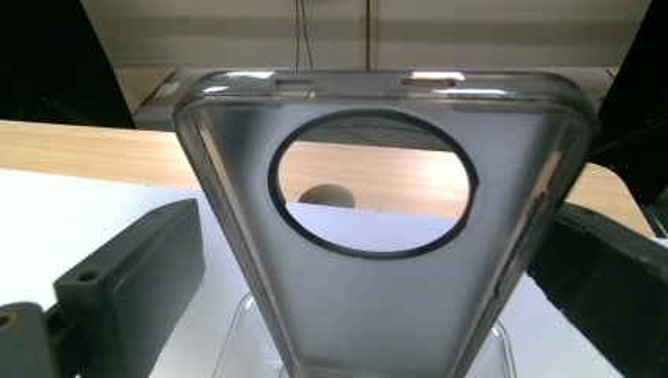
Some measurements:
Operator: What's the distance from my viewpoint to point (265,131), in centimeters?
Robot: 6.1 cm
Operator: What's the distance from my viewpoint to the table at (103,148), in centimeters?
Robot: 37.8 cm
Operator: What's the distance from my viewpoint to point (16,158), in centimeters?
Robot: 37.7 cm
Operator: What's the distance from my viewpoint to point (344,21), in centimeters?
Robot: 123.0 cm
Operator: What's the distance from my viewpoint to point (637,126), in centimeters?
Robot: 95.4 cm
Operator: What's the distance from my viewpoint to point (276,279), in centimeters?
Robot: 11.6 cm
